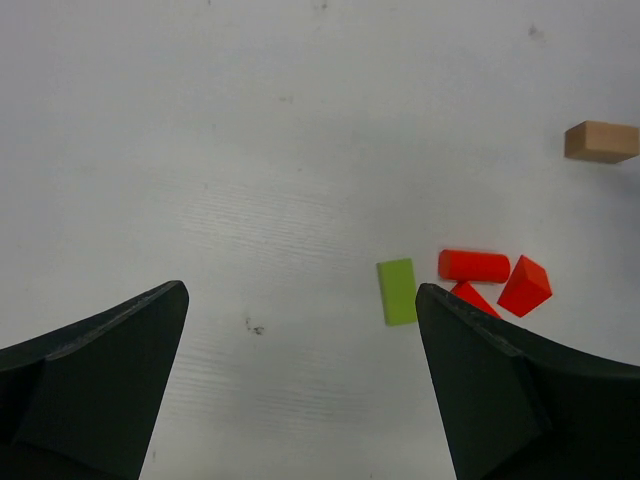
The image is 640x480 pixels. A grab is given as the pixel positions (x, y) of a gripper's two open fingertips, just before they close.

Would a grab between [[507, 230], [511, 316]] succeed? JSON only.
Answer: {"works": false, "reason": "slips"}

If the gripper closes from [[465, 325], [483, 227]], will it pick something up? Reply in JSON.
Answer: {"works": true}

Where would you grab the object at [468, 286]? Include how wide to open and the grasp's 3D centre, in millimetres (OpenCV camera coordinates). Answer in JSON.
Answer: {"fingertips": [[467, 315], [470, 239]], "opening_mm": 61, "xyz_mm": [124, 25, 316]}

